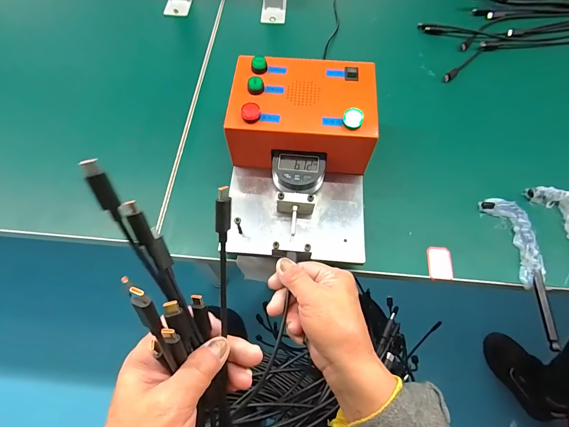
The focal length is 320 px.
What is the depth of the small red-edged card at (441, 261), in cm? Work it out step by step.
Edge pixels: (439, 247), (439, 279)
True size parallel to the image plane ≈ 3.5 cm
Size in pixels = 279 - 247 = 32 px
Distance = focal length · true size / size in pixels = 320 · 3.5 / 32 = 35.0 cm
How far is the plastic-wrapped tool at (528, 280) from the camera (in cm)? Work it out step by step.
Edge pixels: (484, 199), (561, 348)
True size parallel to the image plane ≈ 17.8 cm
Size in pixels = √((561 - 484)² + (348 - 199)²) = 168 px
Distance = focal length · true size / size in pixels = 320 · 17.8 / 168 = 33.9 cm
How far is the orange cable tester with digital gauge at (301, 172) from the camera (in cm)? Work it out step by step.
Edge pixels: (301, 59), (301, 260)
True size parallel to the image plane ≈ 22.0 cm
Size in pixels = 260 - 59 = 201 px
Distance = focal length · true size / size in pixels = 320 · 22.0 / 201 = 35.0 cm
